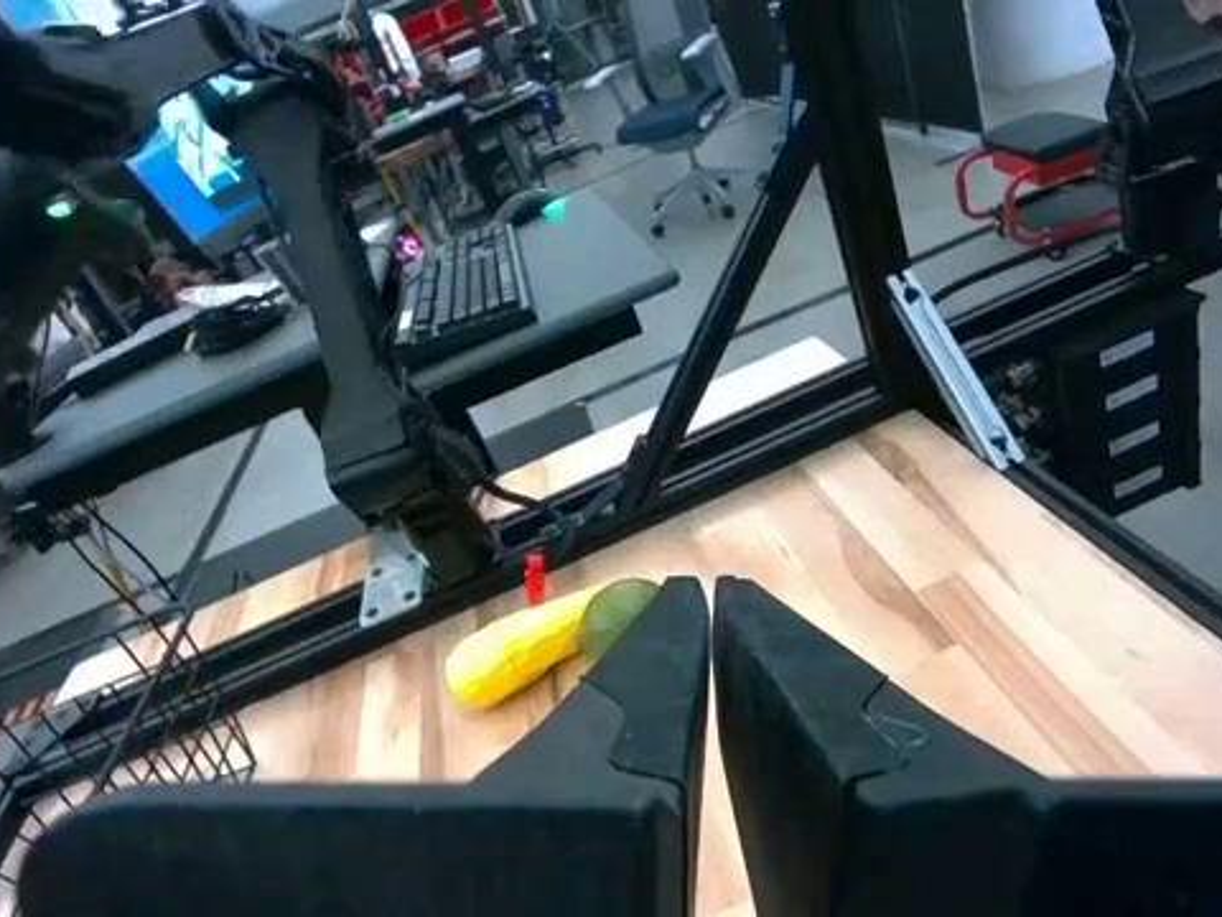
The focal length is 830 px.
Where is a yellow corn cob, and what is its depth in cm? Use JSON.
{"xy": [520, 645], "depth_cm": 50.8}
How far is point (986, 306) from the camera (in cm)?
66.6
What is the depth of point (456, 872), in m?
0.036
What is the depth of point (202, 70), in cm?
43.8
